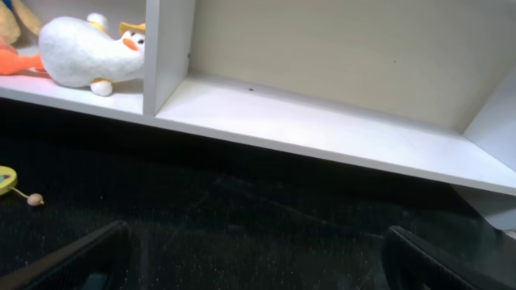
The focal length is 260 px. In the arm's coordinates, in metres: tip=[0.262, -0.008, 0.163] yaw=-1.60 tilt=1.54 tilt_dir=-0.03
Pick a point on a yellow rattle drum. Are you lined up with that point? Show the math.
Yellow rattle drum: at (12, 183)
Where the gripper would land if it went straight down: below the picture
Offset right in the picture ≈ -0.233 m
Offset up in the picture ≈ 0.140 m
Picture right, in the arm's axes = (cos(yaw), sin(yaw)) = (cos(-1.60), sin(-1.60)) = (-0.029, -1.000)
Picture up, in the arm's axes = (-sin(yaw), cos(yaw)) = (1.000, -0.029)
Move = offset right × picture right + offset up × picture up = -0.233 × (-0.029, -1.000) + 0.140 × (1.000, -0.029) = (0.147, 0.229) m
Target = tip + move = (0.262, -0.008) + (0.147, 0.229) = (0.409, 0.221) m
Distance to move = √(0.147² + 0.229²) = 0.272 m
Lined up (within 0.02 m)? 0.272 ≥ 0.02, so no
